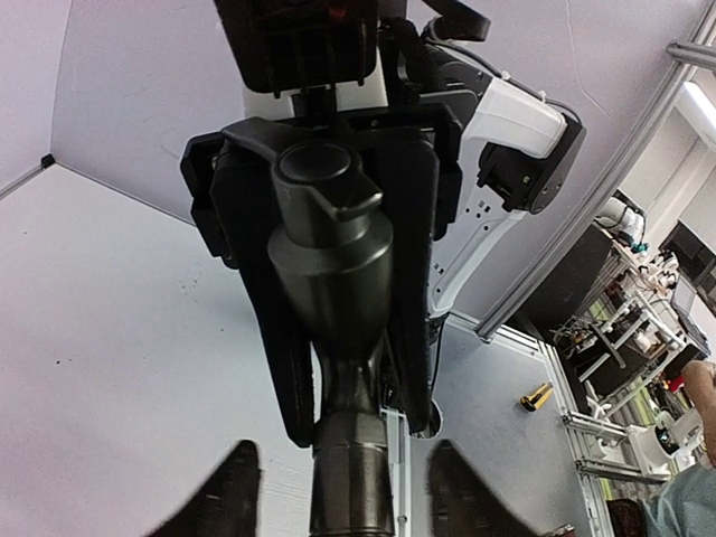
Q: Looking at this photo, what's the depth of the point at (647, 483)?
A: Seen from the camera, the point at (647, 483) lies at a depth of 641 mm.
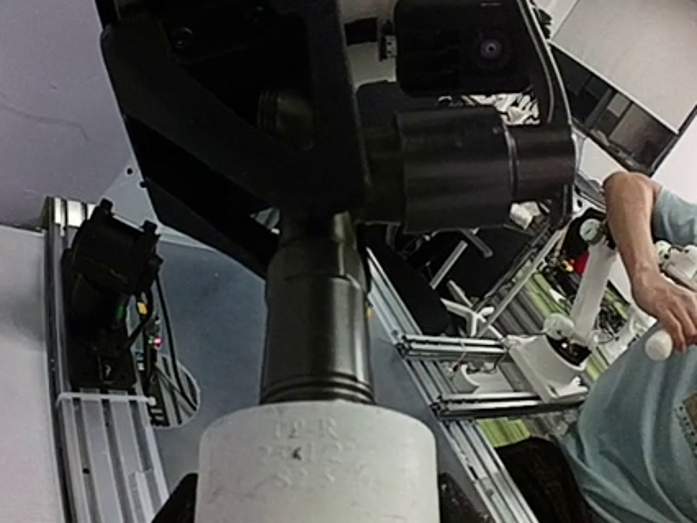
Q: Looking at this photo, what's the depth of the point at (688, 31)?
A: Seen from the camera, the point at (688, 31) lies at a depth of 4036 mm.
